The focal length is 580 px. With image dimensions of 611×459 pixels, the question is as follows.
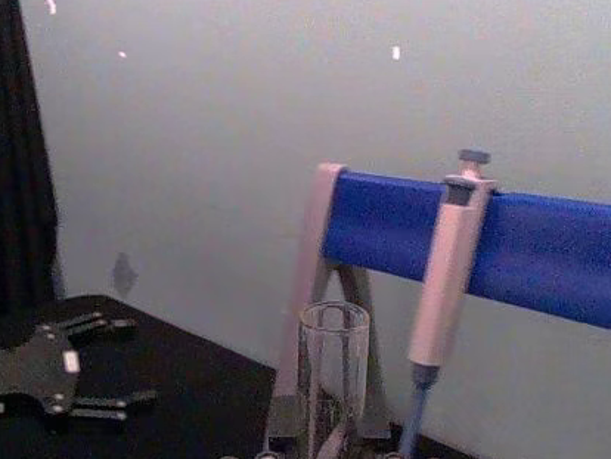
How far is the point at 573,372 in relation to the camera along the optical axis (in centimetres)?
46.6

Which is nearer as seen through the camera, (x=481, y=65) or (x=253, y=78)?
(x=481, y=65)

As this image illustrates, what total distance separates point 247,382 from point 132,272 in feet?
1.004

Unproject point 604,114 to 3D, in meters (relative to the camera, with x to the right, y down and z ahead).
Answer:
(0.215, -0.083, 0.417)

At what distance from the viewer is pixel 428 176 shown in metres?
0.520

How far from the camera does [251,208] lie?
2.232ft

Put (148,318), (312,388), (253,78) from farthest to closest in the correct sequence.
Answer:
(148,318)
(253,78)
(312,388)

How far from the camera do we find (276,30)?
601 millimetres

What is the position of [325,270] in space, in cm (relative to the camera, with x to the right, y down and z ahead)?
(1.6, 3.3, 45.9)

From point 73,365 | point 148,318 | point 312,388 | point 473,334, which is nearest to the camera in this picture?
point 312,388

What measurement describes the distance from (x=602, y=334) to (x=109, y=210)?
69.0 cm

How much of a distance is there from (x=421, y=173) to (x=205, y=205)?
1.023 feet

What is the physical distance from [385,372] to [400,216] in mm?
238

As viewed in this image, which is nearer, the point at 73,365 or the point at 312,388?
the point at 312,388

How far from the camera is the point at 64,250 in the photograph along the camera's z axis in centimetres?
100.1

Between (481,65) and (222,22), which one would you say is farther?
(222,22)

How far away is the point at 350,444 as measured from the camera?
140 mm

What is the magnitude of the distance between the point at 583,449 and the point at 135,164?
2.092ft

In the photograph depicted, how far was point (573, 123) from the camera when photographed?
43.1 cm

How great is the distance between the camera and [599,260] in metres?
0.324

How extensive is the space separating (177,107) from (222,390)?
350 mm

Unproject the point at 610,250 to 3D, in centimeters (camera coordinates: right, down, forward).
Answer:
(16.8, 1.1, 32.1)

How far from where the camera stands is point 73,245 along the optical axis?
97.8 centimetres
